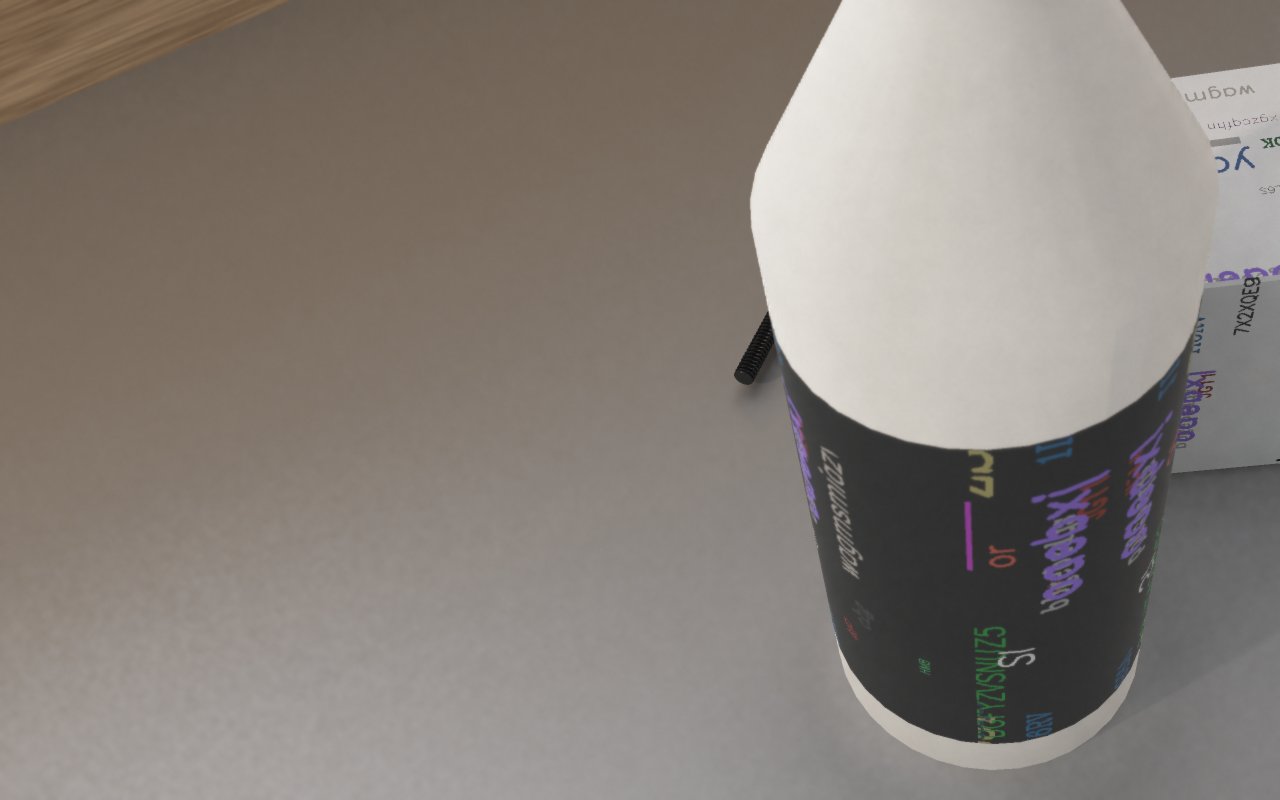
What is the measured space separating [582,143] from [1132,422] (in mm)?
279

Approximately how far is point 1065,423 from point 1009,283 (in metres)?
0.030

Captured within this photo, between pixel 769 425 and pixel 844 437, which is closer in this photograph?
pixel 844 437

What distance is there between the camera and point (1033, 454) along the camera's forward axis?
211 millimetres

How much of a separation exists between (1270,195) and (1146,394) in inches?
4.50

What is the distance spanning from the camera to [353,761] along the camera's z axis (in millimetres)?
345

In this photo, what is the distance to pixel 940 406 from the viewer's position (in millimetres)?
204

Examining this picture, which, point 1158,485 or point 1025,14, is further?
point 1158,485

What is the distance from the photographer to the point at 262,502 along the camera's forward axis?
400 mm

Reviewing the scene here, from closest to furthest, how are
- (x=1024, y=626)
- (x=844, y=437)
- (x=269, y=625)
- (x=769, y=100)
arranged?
(x=844, y=437) < (x=1024, y=626) < (x=269, y=625) < (x=769, y=100)

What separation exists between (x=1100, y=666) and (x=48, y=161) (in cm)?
41.5

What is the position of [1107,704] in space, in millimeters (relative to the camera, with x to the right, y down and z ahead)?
(102, 66, 303)

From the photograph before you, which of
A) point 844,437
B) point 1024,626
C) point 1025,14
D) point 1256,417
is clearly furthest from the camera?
point 1256,417

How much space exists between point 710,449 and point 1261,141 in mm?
155

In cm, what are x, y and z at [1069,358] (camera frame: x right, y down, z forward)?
(6.0, -0.6, 19.4)

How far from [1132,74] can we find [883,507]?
83 mm

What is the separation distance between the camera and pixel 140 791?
1.157ft

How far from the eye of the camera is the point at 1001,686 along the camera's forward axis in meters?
0.277

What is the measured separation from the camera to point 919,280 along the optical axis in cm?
19.1

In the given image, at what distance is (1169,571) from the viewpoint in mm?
331

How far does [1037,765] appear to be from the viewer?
310mm

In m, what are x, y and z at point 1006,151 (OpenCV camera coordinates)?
(0.047, -0.032, 0.180)

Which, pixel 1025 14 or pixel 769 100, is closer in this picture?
pixel 1025 14
